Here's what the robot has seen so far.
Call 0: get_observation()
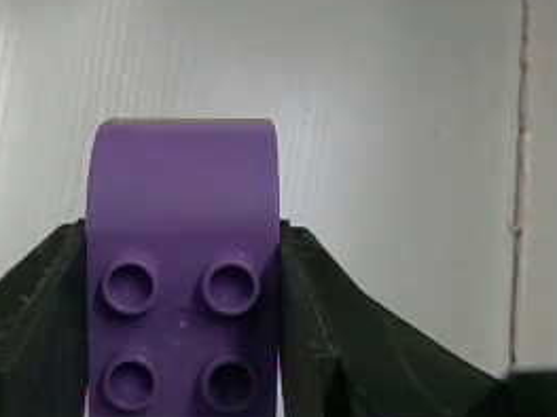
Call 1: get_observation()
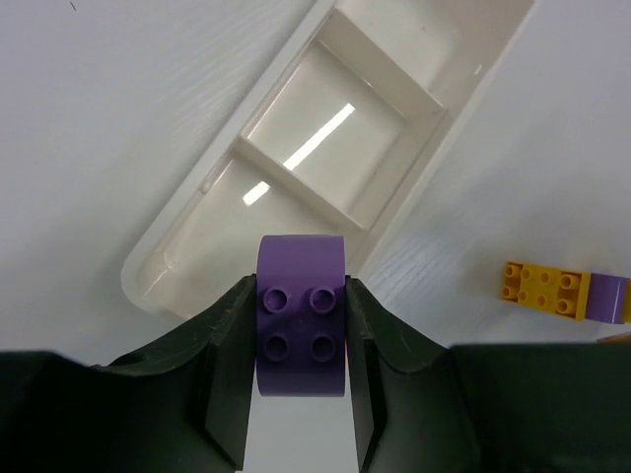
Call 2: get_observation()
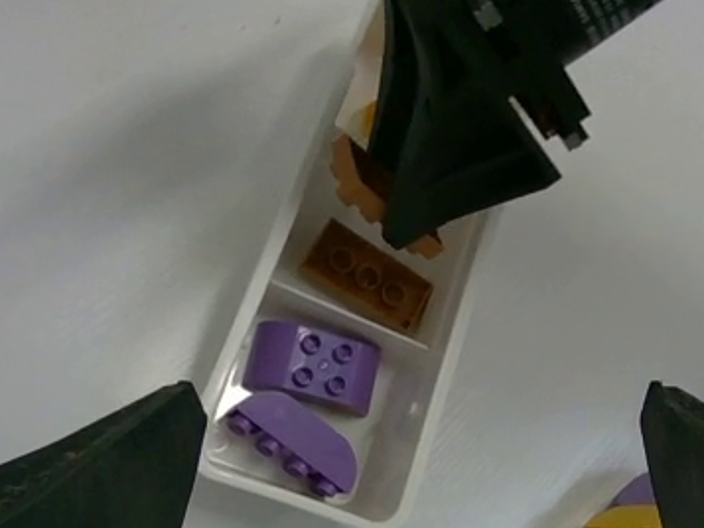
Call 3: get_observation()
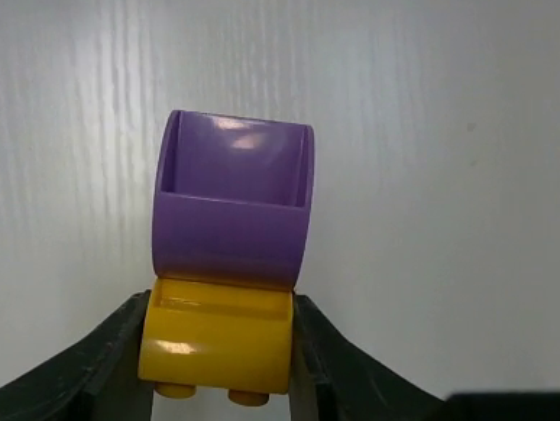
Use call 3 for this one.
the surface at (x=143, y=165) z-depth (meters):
0.195
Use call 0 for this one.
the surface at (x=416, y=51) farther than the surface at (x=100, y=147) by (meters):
0.289
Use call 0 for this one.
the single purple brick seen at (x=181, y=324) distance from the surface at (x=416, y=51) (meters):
0.321
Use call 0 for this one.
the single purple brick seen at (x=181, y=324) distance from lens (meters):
0.136
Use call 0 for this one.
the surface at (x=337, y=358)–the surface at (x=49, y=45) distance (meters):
0.298
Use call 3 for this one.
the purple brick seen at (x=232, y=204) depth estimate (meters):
0.113
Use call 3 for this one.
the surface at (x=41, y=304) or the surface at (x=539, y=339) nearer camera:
surface at (x=41, y=304)
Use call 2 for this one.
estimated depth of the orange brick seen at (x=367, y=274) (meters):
0.399
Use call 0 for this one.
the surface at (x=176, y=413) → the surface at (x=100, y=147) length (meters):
0.047
